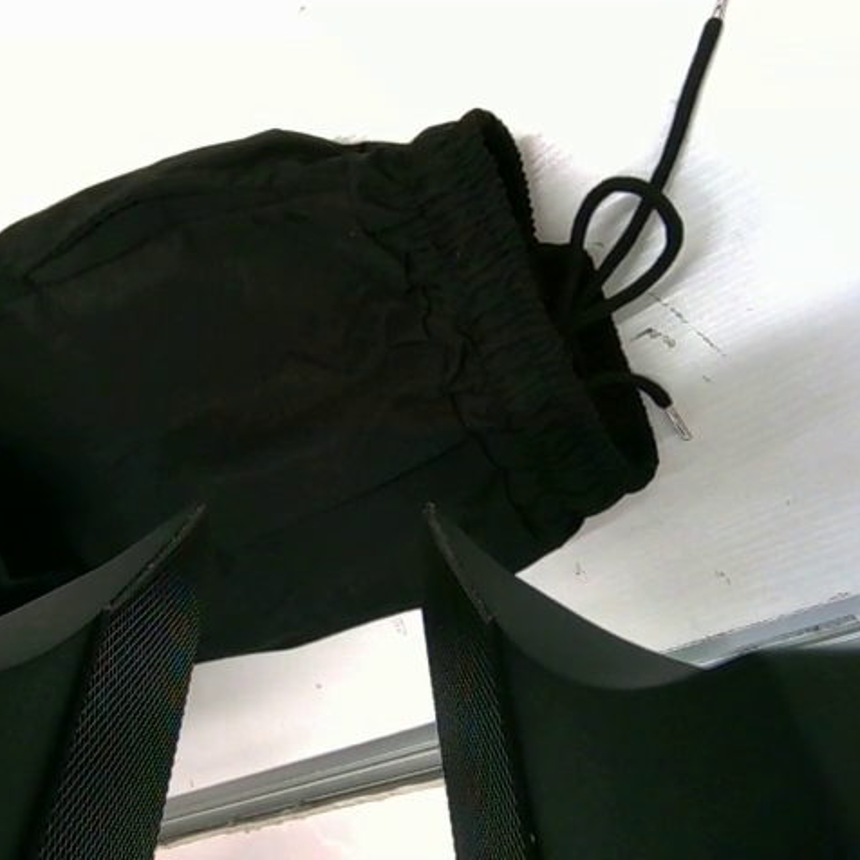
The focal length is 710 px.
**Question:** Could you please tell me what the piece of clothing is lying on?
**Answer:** A white surface

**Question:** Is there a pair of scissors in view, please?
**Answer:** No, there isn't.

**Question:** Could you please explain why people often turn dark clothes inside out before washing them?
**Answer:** It helps protect the outer side from rubbing and fading in the wash.

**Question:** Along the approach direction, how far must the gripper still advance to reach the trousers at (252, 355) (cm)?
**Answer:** 12.4

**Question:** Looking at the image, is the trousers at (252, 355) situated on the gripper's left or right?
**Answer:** left

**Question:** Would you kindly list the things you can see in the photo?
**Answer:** I can see a black garment with an elastic waist and a drawstring, a white surface with a grey edge, and two dark gripper fingers.

